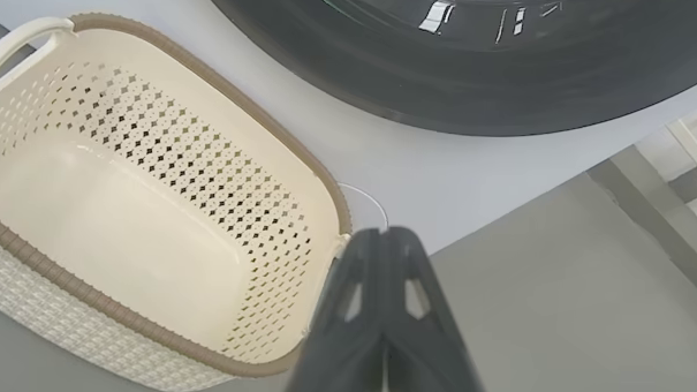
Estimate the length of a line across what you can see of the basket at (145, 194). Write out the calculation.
Actual size ≈ 23.6 cm
Opposite edges: (54, 341), (219, 76)
Size in pixels = √((219 − 54)² + (341 − 76)²) = 312 px
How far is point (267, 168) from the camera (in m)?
0.532
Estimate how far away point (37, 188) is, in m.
0.472
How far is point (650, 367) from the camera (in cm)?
106.7
